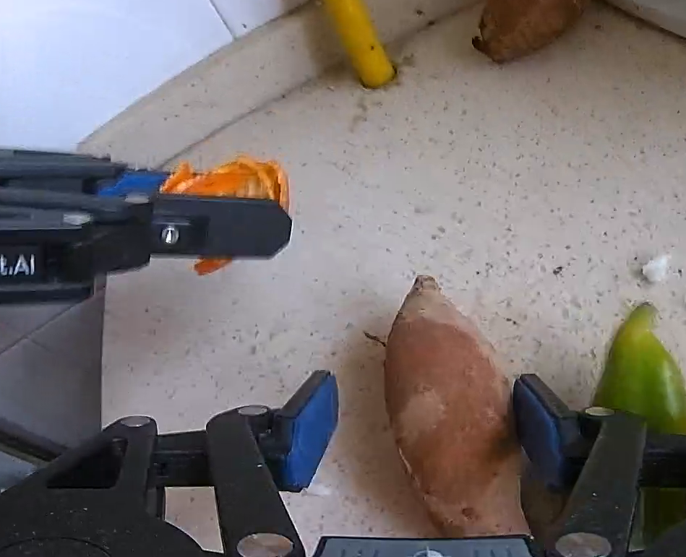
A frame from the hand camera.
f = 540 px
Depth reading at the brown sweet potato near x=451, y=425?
About 4.5 inches
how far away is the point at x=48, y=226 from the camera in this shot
About 3.8 inches
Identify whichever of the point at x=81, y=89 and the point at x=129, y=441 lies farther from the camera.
The point at x=81, y=89
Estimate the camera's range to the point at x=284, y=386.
About 6.8 inches
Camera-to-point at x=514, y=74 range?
About 8.5 inches
